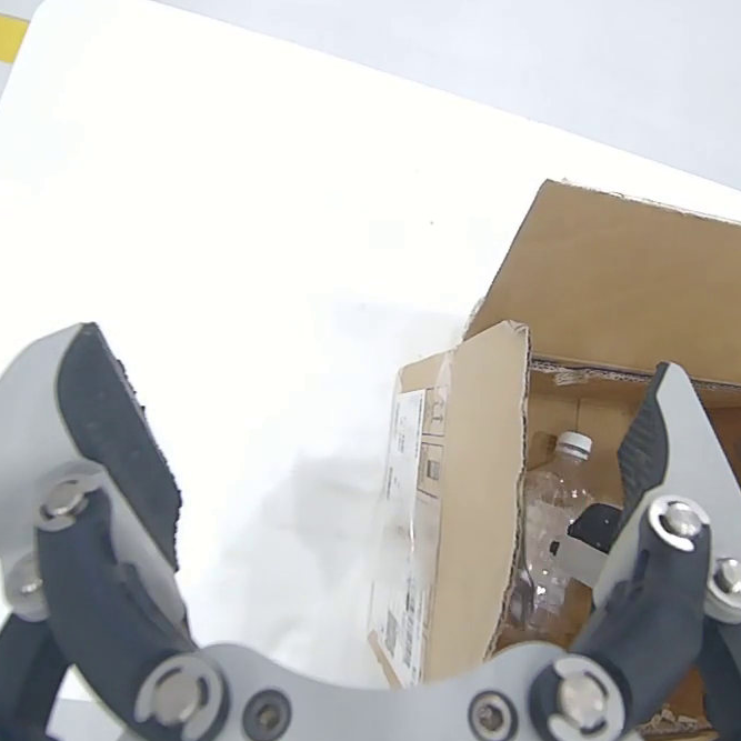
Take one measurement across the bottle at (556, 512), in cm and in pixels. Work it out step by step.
Real size ≈ 15.3 cm
Opposite edges: (554, 625), (558, 436)
Size in pixels = sqrt((558 - 554)^2 + (625 - 436)^2) = 189 px
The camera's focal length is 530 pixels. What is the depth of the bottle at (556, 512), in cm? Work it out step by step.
Depth = focal length * real size / size in pixels = 530 * 15.3 / 189 = 42.9 cm
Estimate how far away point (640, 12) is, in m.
1.41
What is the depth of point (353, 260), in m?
0.49
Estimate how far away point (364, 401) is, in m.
0.48
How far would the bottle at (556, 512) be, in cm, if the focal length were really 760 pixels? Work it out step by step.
Depth = focal length * real size / size in pixels = 760 * 15.3 / 189 = 61.5 cm
